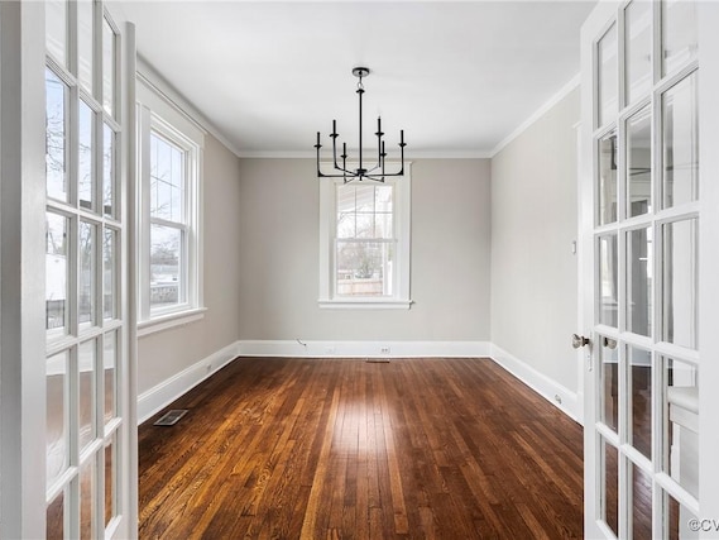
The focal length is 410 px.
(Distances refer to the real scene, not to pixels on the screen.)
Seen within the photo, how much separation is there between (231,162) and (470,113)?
9.30ft

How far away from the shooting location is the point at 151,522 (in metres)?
1.81

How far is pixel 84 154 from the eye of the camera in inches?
45.4

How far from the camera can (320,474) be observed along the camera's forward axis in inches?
87.6

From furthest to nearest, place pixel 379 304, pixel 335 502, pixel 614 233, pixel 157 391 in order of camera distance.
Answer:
pixel 379 304 → pixel 157 391 → pixel 335 502 → pixel 614 233

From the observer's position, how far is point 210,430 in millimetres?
2848

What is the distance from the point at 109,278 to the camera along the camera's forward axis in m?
1.31

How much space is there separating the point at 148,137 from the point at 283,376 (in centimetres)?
257

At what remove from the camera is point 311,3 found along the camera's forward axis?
2.22m

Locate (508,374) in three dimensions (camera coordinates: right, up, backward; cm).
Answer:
(160, -112, -434)

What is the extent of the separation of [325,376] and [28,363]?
360cm

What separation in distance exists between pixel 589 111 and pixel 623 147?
288 millimetres

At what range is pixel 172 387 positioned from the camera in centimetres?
344

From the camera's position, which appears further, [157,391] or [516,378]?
[516,378]

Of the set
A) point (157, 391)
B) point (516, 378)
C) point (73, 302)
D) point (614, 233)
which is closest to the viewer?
point (73, 302)

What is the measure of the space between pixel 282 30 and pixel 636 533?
286cm

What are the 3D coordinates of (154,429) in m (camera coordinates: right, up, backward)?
(-1.44, -1.12, -2.86)

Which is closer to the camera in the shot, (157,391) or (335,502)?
(335,502)

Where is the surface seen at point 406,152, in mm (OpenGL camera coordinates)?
(591, 1486, -5128)

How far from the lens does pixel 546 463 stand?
237 cm

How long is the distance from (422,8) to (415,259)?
3.24m

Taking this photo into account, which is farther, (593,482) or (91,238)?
(593,482)

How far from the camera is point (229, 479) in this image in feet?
7.12
